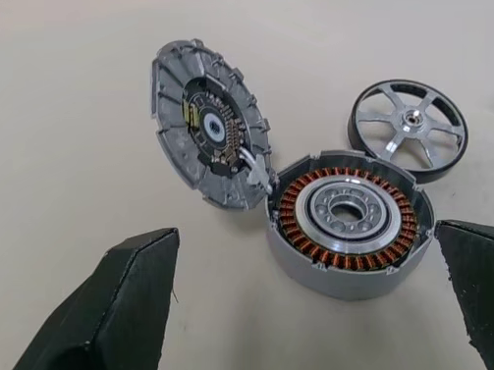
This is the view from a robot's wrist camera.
Query: Picture-wise, does getting the shiny spoked rotor to the copper-wound motor housing require moving it down or up?
Result: down
Query: The lid stays where it is. Does the shiny spoked rotor need to be moved left or right to reach it?
Result: left
Query: Hey, can you tell me if the copper-wound motor housing is narrower than 6 centimetres? Write 1 for yes and 0 for no.
Result: 0
Query: right or left: where does the copper-wound motor housing have to go to get to the lid?
Result: left
Query: Quick one: in the image, is the lid down or up from the copper-wound motor housing?
Result: up
